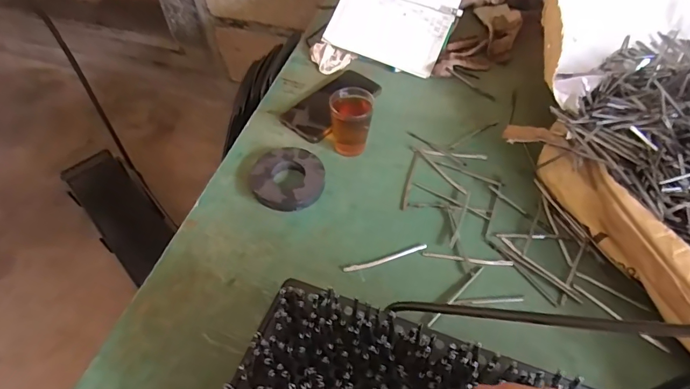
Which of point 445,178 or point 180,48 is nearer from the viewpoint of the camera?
point 445,178

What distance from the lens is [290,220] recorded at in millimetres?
527

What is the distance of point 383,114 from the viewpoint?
648mm

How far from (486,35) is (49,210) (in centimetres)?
125.8

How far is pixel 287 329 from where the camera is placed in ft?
1.044

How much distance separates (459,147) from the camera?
1.997 feet

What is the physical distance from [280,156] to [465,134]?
278mm

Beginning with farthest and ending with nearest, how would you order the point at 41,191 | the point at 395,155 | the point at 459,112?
the point at 41,191 > the point at 459,112 > the point at 395,155

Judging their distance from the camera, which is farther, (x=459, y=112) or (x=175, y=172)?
(x=175, y=172)

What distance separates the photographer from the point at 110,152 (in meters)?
1.327

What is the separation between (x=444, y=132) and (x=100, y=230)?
1064 millimetres

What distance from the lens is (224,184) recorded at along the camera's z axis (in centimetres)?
55.2

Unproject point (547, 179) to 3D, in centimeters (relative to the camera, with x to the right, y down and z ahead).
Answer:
(27.0, -2.0, 55.6)

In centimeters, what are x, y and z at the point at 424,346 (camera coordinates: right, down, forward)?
(5.9, 11.3, 31.0)

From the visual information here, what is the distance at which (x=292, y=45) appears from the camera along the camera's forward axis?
0.753 m

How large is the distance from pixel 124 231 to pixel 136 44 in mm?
697

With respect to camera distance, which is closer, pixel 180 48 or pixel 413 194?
pixel 413 194

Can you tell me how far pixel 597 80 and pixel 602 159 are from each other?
166mm

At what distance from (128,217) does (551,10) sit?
1.226 metres

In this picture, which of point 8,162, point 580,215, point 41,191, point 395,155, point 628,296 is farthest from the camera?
point 8,162

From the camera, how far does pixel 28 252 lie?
46.45 inches

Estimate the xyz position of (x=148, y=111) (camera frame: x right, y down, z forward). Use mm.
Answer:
(-647, -273, 1369)

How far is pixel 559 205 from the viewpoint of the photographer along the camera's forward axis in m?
0.546
